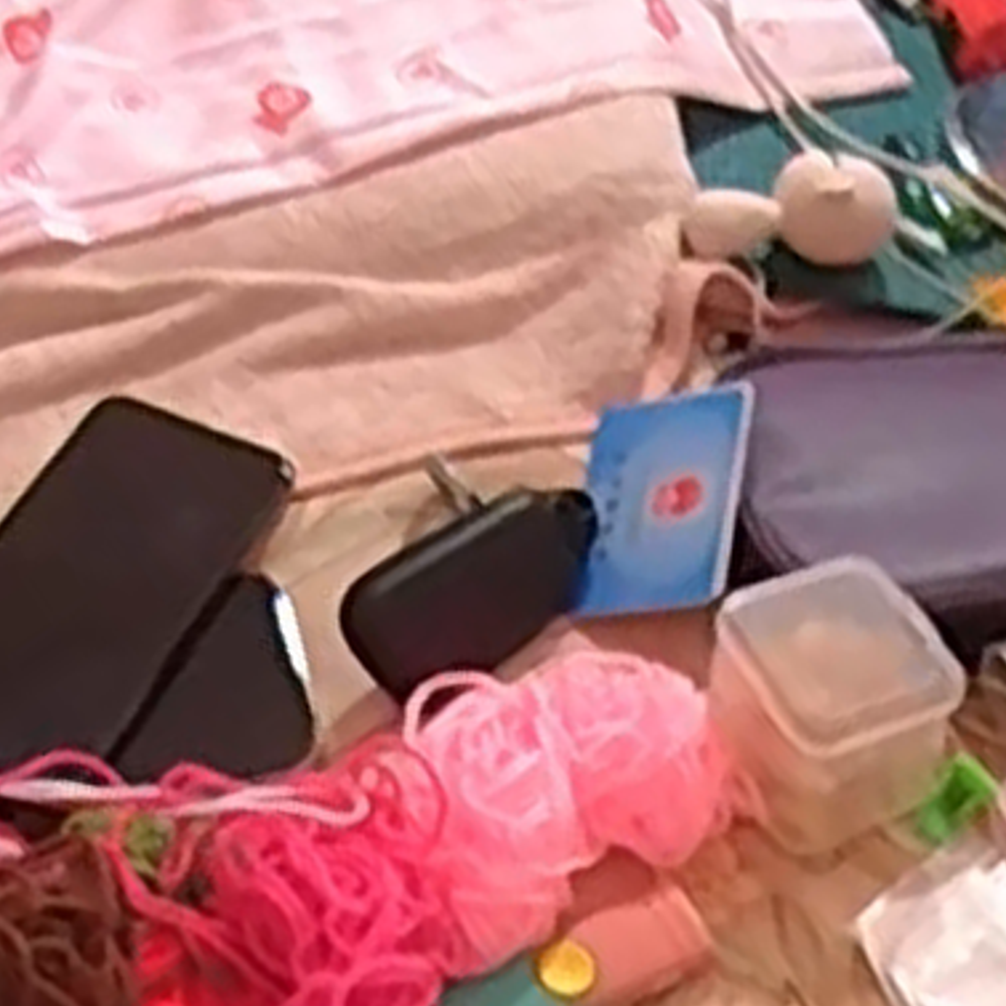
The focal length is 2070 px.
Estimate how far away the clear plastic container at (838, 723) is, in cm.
59.2
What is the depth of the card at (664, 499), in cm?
67.0
